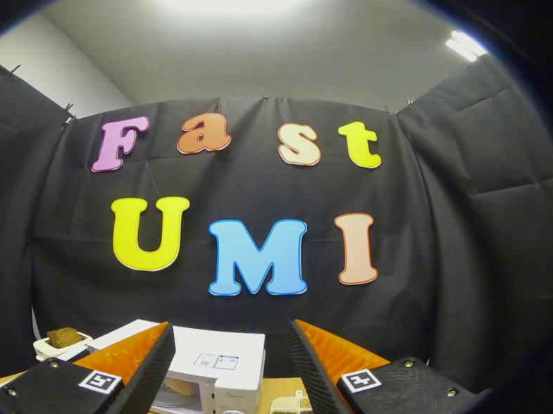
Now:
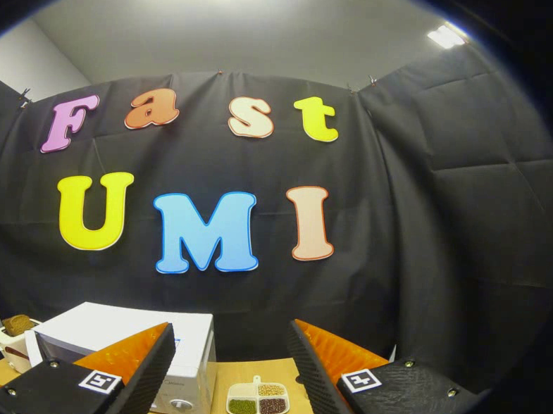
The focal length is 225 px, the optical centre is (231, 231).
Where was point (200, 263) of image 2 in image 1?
[252, 286]
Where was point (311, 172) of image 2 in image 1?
[357, 199]
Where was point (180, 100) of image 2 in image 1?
[230, 125]
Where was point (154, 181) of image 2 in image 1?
[209, 206]
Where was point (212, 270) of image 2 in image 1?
[263, 293]
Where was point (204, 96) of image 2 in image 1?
[253, 122]
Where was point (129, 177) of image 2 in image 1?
[184, 202]
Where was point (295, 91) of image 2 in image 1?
[338, 115]
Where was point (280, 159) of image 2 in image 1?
[328, 186]
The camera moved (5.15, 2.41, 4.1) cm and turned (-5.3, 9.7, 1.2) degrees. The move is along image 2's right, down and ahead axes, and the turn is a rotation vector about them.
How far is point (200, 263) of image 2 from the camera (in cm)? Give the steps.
Same point in image 1: (252, 286)
Lens distortion: too large to triangulate
Estimated depth ≈ 70.0 cm
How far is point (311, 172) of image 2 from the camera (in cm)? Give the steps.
Same point in image 1: (357, 199)
Lens distortion: too large to triangulate
Estimated depth ≈ 75.5 cm
